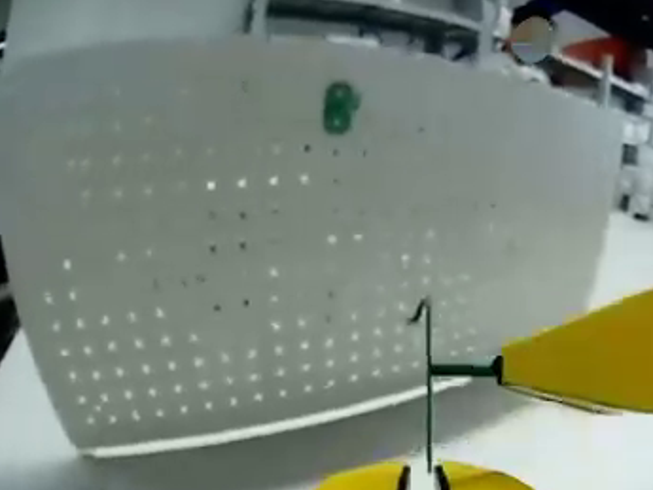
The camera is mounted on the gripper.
What depth would a depth sensor at the camera report for the spot at pixel (447, 10)? Tell me briefly.
=> About 277.3 cm.
Which is nearest the camera out of the spot at pixel (101, 366) and the spot at pixel (428, 265)? Answer in a sentence.
=> The spot at pixel (101, 366) is the nearer one.
closer one? the spot at pixel (614, 129) / the spot at pixel (267, 383)
Answer in a sentence.
=> The nearer one is the spot at pixel (267, 383).
